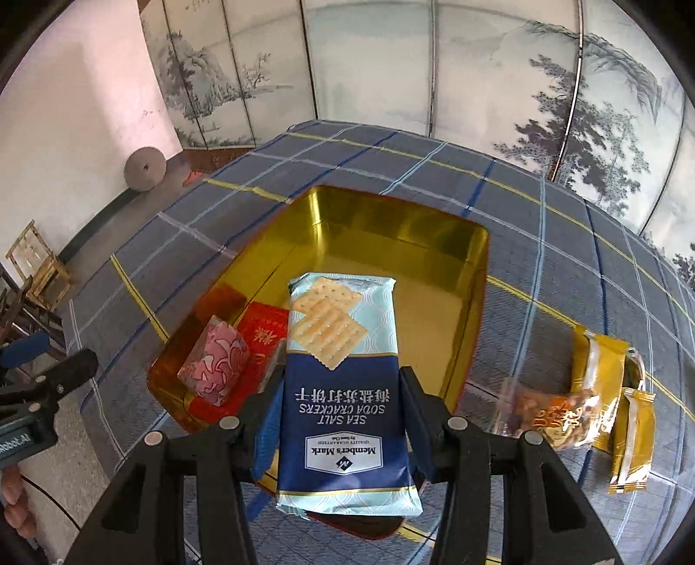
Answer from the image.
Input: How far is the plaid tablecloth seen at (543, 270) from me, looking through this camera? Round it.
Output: approx. 23 centimetres
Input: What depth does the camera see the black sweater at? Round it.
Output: I can't see the black sweater here.
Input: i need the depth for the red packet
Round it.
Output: approx. 19 centimetres
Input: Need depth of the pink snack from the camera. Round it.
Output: approx. 15 centimetres
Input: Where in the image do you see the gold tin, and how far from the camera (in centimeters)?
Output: (391, 230), 25 centimetres
